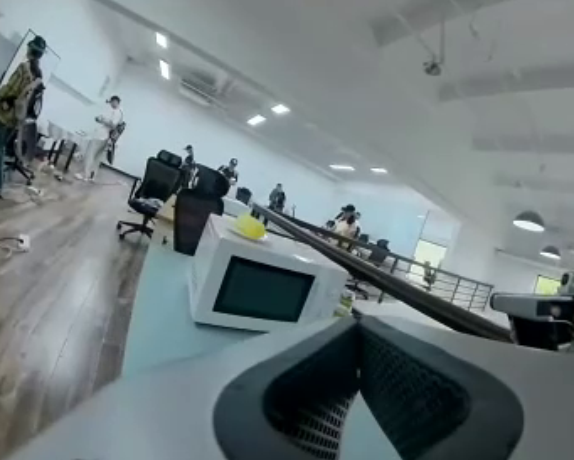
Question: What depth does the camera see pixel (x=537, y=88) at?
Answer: Maybe 1834 mm.

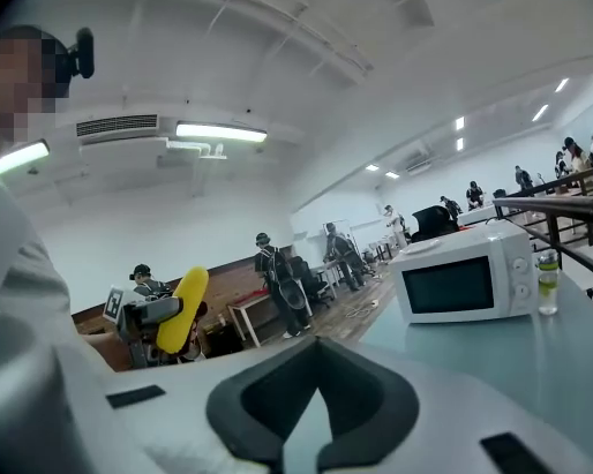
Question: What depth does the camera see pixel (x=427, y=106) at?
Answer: Maybe 1589 mm.

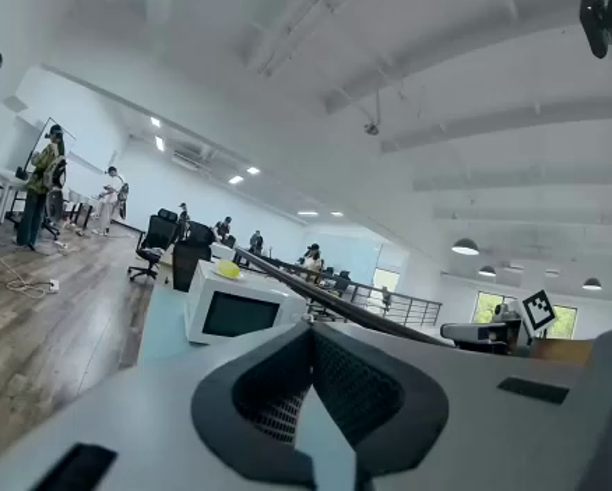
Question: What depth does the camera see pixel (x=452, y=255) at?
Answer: Maybe 5604 mm.

